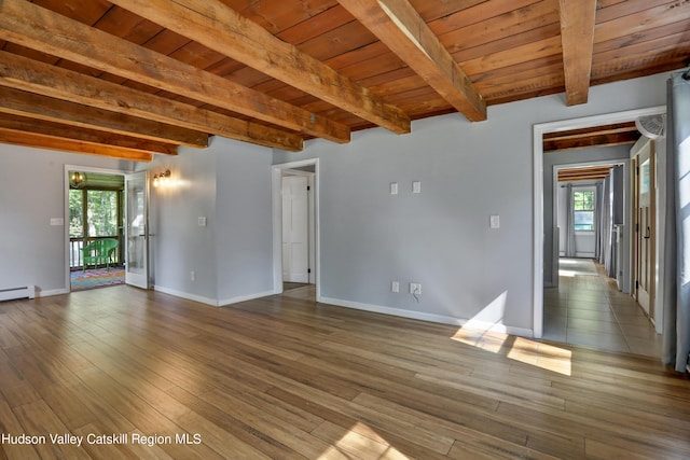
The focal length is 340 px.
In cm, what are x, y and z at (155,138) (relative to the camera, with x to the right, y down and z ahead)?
(-225, -109, 405)

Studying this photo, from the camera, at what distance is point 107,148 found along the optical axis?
18.1ft

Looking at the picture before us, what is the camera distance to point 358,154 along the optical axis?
172 inches

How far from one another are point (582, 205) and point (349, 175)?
9.41 metres

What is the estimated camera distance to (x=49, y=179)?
5336 millimetres

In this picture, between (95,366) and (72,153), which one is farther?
(72,153)

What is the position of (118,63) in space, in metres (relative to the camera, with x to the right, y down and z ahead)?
(-1.44, -1.06, 2.17)

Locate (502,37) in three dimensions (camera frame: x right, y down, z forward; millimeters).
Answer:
(1011, -1235, 2184)

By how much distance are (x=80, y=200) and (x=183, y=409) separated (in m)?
8.82

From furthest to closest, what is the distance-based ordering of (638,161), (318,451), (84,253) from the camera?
(84,253), (638,161), (318,451)

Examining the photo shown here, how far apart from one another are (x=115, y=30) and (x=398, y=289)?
3.45m

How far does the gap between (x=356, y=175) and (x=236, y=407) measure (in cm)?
302

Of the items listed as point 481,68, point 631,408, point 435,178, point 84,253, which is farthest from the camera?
point 84,253

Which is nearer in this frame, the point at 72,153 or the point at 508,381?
the point at 508,381

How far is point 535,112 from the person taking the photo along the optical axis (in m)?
3.24

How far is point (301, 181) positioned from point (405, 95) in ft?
11.7

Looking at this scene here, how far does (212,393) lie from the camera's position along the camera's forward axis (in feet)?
7.48

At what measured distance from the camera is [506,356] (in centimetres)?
285

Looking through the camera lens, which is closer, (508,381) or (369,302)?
(508,381)

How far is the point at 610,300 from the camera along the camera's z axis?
4871 millimetres

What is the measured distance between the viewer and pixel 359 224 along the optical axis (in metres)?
4.38

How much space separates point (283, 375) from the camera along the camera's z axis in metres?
2.55

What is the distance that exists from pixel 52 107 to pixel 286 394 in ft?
11.0
